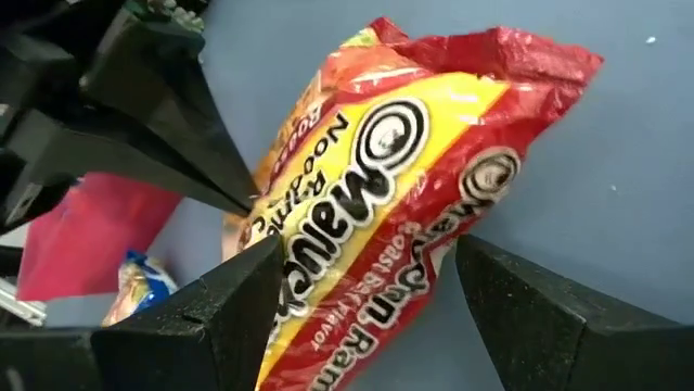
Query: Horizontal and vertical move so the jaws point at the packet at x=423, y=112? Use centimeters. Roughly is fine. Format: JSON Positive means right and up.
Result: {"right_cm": 1, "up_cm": 4}
